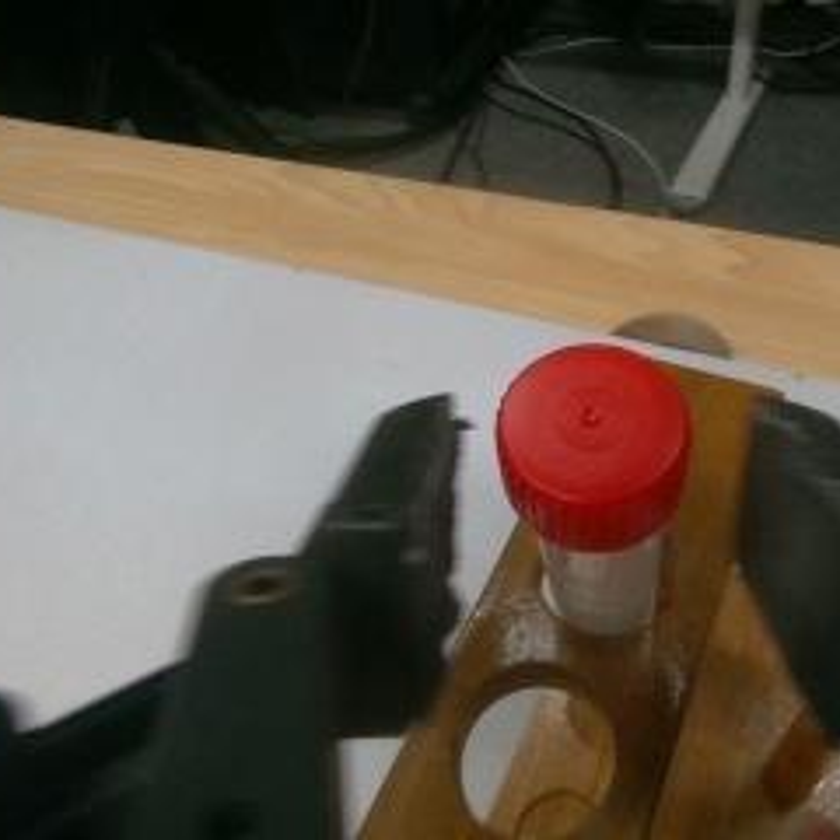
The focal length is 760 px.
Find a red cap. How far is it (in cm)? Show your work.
Position in the image: (593, 414)
Edge pixels: (595, 344), (595, 551)
Apparent size = 551 - 344 = 207 px
Physical size ≈ 2.1 cm
Depth = focal length × physical size / apparent size = 760 × 2.1 / 207 = 7.7 cm
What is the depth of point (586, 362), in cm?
8.0
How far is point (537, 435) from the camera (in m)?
0.08
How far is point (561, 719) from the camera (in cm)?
17.4
